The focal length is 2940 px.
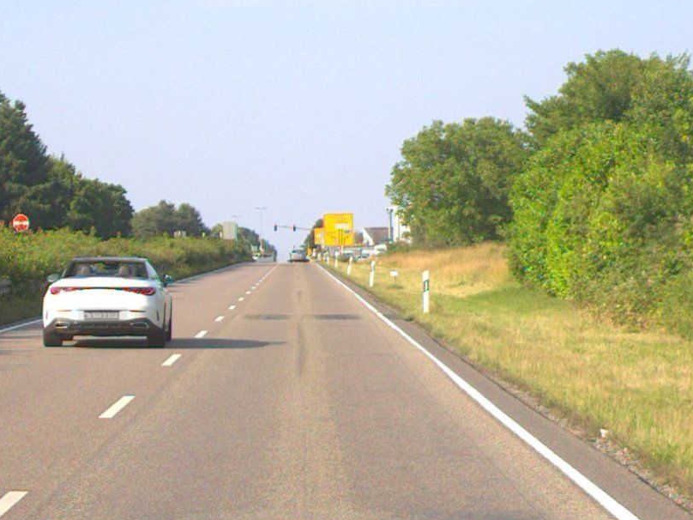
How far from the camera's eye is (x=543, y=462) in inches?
836

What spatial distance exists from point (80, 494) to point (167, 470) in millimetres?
1878

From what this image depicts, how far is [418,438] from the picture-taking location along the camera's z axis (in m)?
23.7

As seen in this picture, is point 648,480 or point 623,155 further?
point 623,155

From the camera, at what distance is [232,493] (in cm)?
1850

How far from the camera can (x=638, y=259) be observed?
6322 cm

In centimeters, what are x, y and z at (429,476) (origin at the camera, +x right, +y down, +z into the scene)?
(56, 146, 1984)

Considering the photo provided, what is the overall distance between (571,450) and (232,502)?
17.4ft

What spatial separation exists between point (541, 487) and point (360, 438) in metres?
4.81

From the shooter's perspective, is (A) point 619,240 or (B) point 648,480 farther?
(A) point 619,240

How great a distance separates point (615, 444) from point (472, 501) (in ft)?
19.4

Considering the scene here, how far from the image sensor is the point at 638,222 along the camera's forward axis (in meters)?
69.0

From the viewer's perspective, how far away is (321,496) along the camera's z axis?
60.2 feet

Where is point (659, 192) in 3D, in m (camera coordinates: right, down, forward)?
(7.10, -1.52, 66.92)

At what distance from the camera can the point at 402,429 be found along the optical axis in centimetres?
2515

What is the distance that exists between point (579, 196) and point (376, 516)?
6357 centimetres

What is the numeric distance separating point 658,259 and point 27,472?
139 ft

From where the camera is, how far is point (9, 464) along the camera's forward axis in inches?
811

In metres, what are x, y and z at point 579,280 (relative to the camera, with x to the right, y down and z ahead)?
(6.23, 0.54, 78.61)

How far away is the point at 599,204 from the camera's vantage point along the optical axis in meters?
72.6
